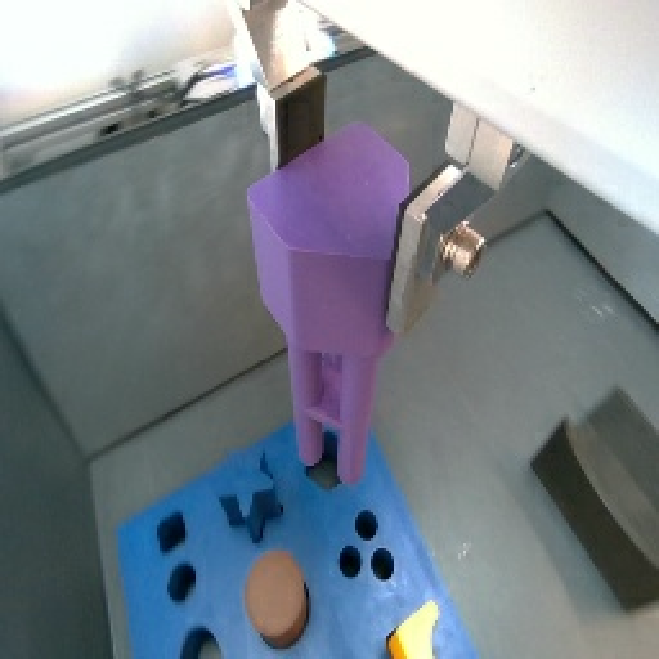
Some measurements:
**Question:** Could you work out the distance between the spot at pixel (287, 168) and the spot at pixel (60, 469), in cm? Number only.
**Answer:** 36.2

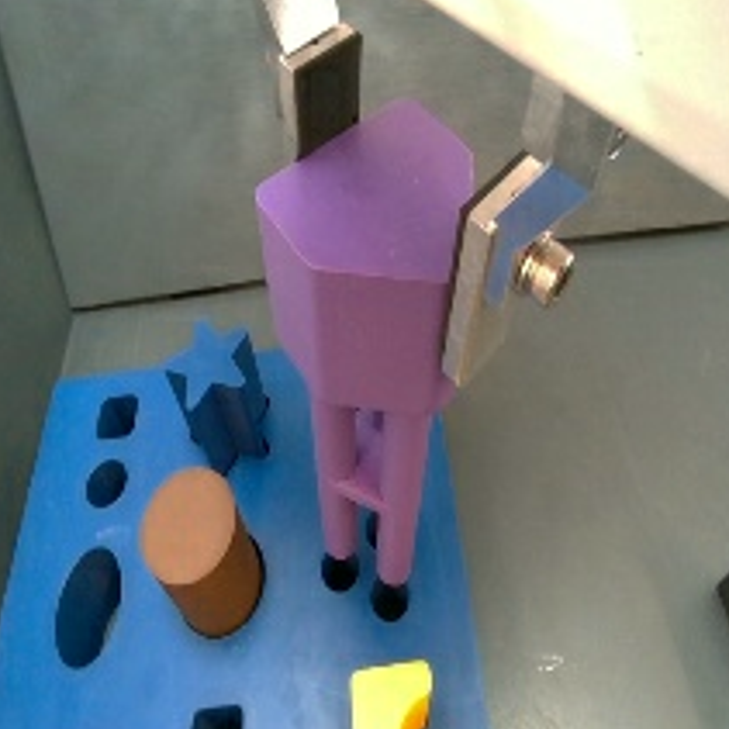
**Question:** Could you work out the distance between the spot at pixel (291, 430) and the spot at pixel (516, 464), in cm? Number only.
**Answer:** 14.4

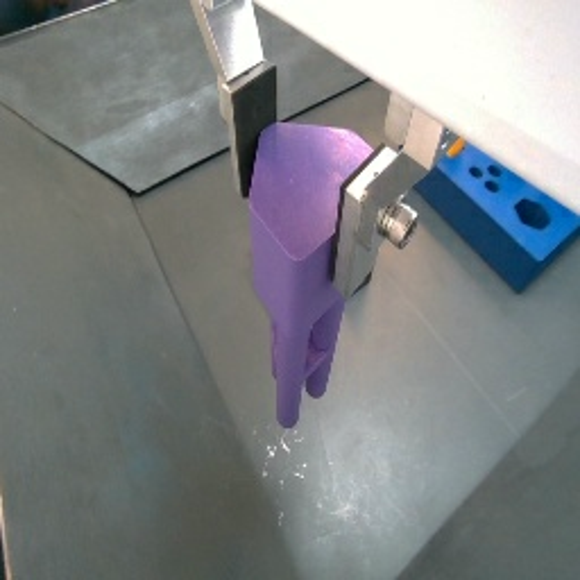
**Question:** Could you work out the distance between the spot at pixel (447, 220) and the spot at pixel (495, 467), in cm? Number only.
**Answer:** 26.3

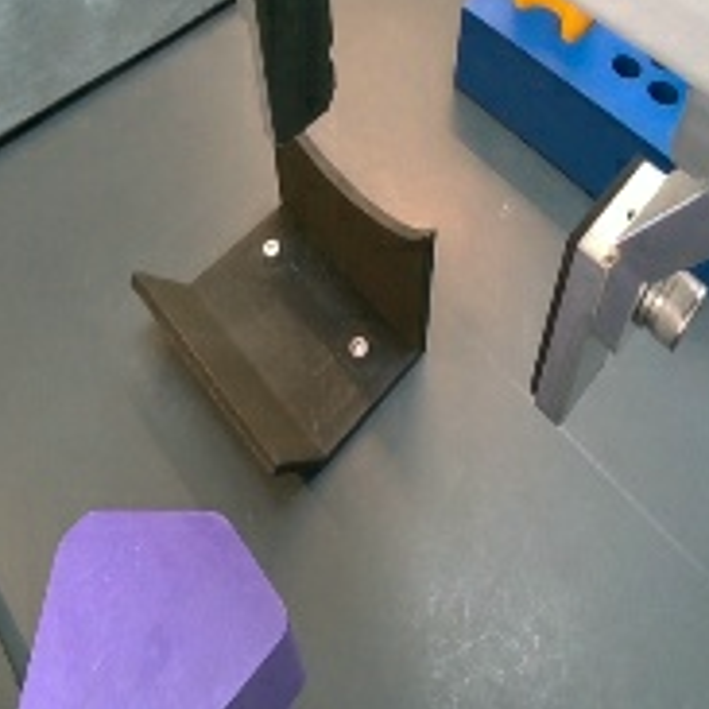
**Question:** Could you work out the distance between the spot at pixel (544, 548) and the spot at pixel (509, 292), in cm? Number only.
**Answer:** 12.0

